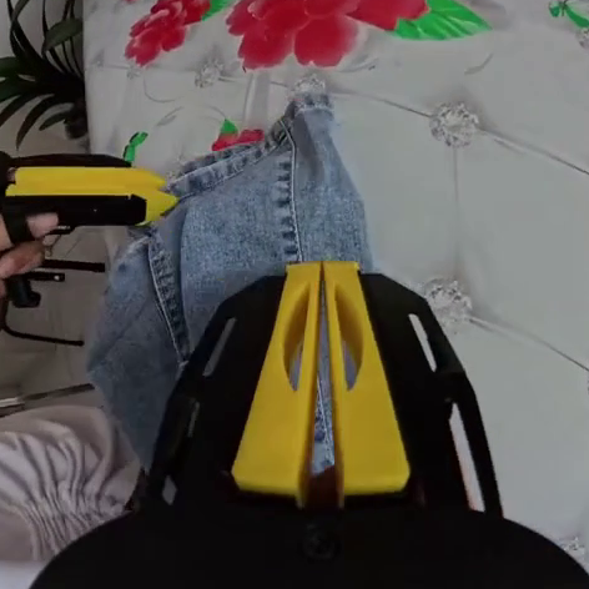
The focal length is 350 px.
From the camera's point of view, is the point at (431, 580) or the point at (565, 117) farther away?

The point at (565, 117).

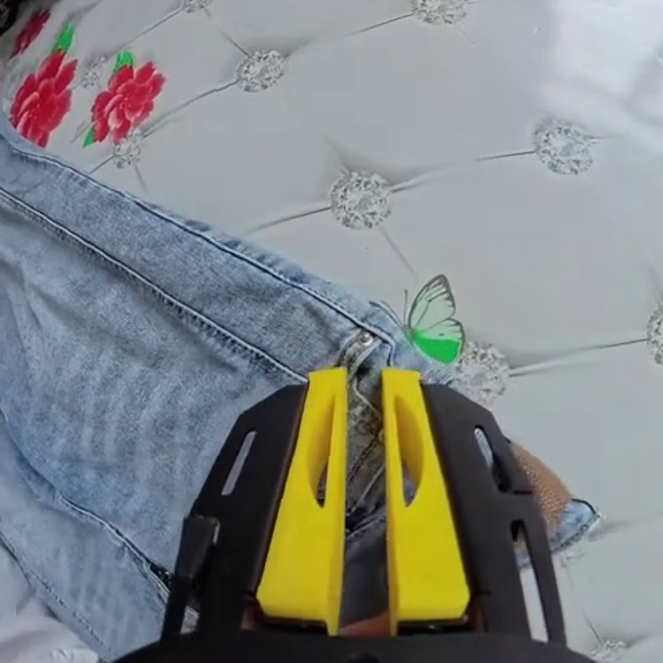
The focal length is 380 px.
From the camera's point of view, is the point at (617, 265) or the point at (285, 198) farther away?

The point at (285, 198).

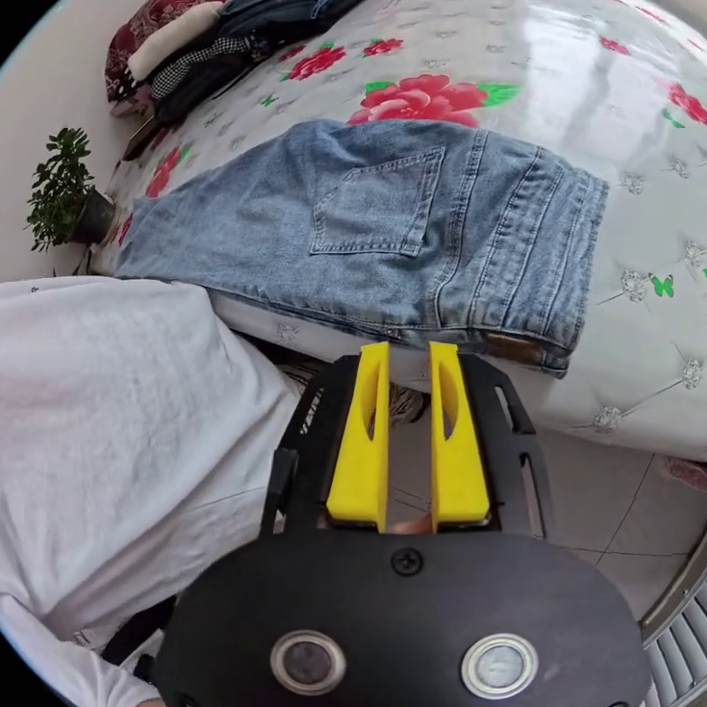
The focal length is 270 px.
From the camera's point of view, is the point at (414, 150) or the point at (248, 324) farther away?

The point at (248, 324).

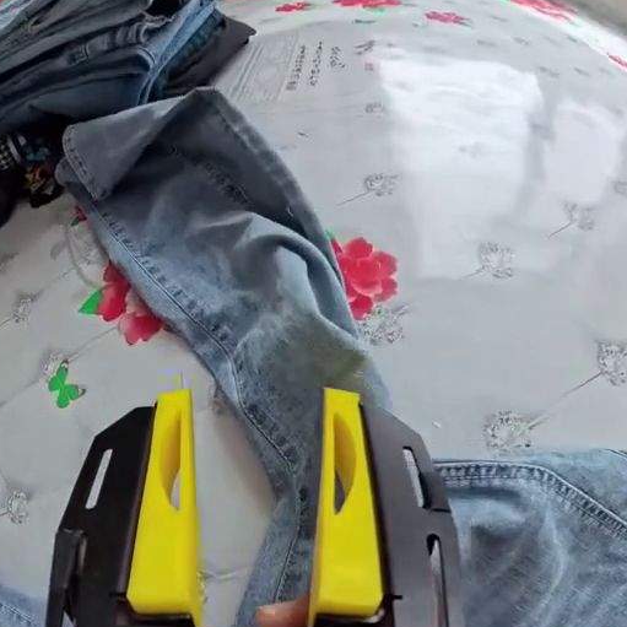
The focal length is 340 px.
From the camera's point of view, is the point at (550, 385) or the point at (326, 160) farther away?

The point at (326, 160).

